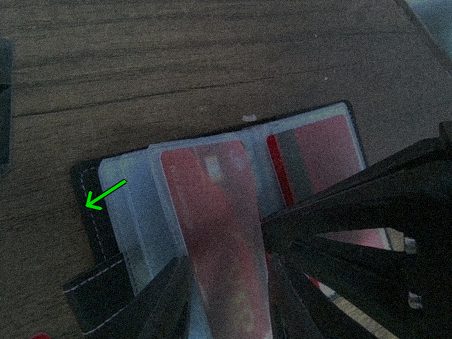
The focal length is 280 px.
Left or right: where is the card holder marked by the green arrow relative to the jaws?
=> left
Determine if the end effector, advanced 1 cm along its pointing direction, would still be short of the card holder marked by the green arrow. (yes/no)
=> Yes.
